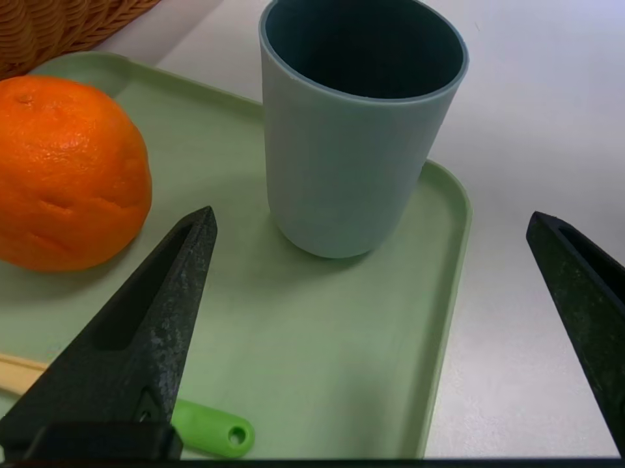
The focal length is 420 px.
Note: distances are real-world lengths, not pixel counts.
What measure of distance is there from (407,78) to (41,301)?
18.6 centimetres

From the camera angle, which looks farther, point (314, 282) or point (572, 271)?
point (314, 282)

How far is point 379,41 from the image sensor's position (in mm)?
175

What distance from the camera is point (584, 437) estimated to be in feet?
0.57

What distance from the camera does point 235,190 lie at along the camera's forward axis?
0.771 ft

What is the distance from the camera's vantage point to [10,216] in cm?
15.0

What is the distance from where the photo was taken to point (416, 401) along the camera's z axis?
176mm

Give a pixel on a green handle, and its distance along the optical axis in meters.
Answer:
(212,430), 0.158 meters

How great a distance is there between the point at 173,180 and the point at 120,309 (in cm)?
15.9

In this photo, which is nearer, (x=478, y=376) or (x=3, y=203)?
(x=3, y=203)

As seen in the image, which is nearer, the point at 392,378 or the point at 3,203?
the point at 3,203

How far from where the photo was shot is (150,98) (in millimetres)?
272

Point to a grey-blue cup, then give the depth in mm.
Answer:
(351, 143), 140 mm

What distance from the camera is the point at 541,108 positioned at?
0.30 m

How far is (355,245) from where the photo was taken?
0.20m

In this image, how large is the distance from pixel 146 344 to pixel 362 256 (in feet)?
0.49

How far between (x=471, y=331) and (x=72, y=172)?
0.595 ft

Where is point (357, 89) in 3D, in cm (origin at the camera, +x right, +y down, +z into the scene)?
(2.1, -6.7, 19.3)

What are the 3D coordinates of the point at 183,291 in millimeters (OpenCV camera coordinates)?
(-30, 13, 99)

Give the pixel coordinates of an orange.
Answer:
(45, 172)
